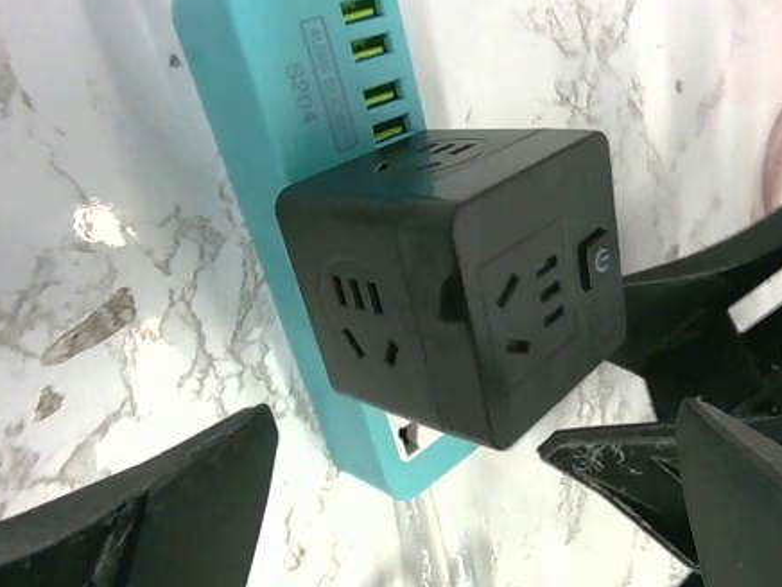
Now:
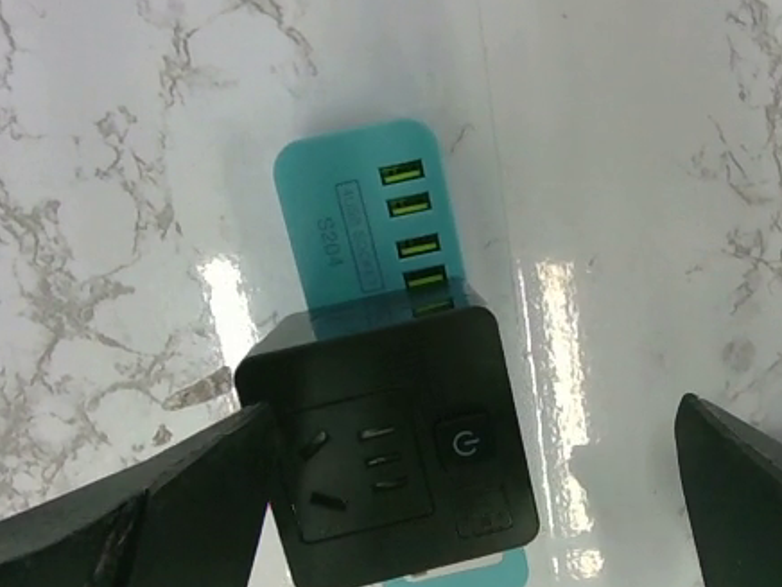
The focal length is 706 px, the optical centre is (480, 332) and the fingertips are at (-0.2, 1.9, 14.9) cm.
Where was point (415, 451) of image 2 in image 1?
[567, 278]
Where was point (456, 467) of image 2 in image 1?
[598, 283]
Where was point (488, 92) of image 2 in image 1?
out of view
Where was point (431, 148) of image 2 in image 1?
out of view
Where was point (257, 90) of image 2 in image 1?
out of view
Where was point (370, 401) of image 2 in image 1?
[544, 234]
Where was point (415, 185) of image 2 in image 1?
[374, 25]
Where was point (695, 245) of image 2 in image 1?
[535, 95]
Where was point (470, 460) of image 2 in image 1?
[605, 276]
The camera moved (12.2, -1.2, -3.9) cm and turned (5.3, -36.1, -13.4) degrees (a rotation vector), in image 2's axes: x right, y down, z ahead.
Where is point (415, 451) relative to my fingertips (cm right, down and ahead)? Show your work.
Same point in image 1: (567, 278)
Lens distortion: small
Corrected for the turn = (567, 278) rotated by (-5.3, 36.1, 13.4) degrees = (1142, 434)
Shift in x = 1142 - 415 = 727 px
Pixels from centre = 1142 - 480 = 662 px
Depth = (focal length · move right - pixels from centre · move ahead) / shift = (706 · 12.2 - 662 · (-3.9)) / 727 = (8613.2 - (-2581.8)) / 727 = 11195 / 727 = 15.4 cm
Right of the camera = (x - centre x) · depth / focal length = (415 - 480) · 15.4 / 706 = -1.4 cm
Down from the camera = (y - centre y) · depth / focal length = (451 - 332) · 15.4 / 706 = 2.6 cm
From the fingertips = (right, down, depth) - fingertips = (-1.4, 2.6, 15.4) - (-0.2, 1.9, 14.9) = (-1.2, 0.7, 0.5) cm
Is that point where the fingertips would close? yes
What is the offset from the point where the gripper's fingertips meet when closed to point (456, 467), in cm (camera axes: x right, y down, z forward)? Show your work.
Same point in image 1: (598, 283)
Lens distortion: small
Corrected for the turn = (598, 283) rotated by (-5.3, 36.1, 13.4) degrees = (1199, 453)
Shift in x = 1199 - 456 = 743 px
Pixels from centre = 1199 - 480 = 719 px
Depth = (focal length · move right - pixels from centre · move ahead) / shift = (706 · 12.2 - 719 · (-3.9)) / 743 = (8613.2 - (-2804.1)) / 743 = 11417.3 / 743 = 15.4 cm
Right of the camera = (x - centre x) · depth / focal length = (456 - 480) · 15.4 / 706 = -0.5 cm
Down from the camera = (y - centre y) · depth / focal length = (467 - 332) · 15.4 / 706 = 2.9 cm
From the fingertips = (right, down, depth) - fingertips = (-0.5, 2.9, 15.4) - (-0.2, 1.9, 14.9) = (-0.3, 1.0, 0.5) cm
Is that point where the fingertips would close? yes
